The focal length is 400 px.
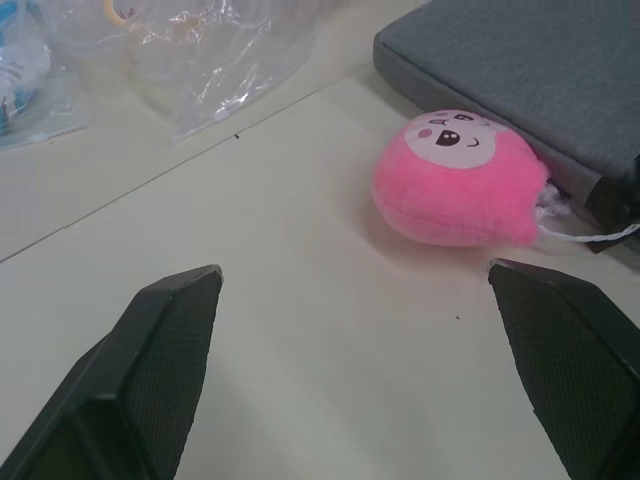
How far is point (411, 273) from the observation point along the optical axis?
0.212 m

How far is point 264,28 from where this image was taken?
0.354m

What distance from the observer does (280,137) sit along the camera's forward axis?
0.301 m

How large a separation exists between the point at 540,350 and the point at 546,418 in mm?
13

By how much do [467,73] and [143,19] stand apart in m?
0.299

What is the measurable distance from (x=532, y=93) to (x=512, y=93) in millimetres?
11

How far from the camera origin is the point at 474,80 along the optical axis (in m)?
0.250

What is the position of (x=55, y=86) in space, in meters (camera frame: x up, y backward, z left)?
(0.142, -0.360, 0.246)

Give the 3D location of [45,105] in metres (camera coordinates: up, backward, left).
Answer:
(0.123, -0.354, 0.251)

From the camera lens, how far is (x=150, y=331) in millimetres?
64

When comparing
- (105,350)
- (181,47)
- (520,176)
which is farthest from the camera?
(181,47)

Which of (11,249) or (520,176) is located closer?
(520,176)

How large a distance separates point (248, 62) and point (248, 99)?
0.038 metres

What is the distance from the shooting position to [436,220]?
0.612 ft

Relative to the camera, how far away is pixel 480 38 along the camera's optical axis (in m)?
0.275

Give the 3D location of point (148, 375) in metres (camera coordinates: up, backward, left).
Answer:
(-0.021, -0.062, 0.027)

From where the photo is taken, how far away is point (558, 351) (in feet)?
0.238

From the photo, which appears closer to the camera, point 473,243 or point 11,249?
point 473,243

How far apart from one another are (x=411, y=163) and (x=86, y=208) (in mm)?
226

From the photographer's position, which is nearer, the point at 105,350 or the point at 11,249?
the point at 105,350

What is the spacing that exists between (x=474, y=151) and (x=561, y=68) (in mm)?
108

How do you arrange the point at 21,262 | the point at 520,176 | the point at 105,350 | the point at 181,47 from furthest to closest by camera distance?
the point at 181,47 > the point at 21,262 > the point at 520,176 > the point at 105,350

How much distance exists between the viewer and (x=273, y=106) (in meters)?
0.327
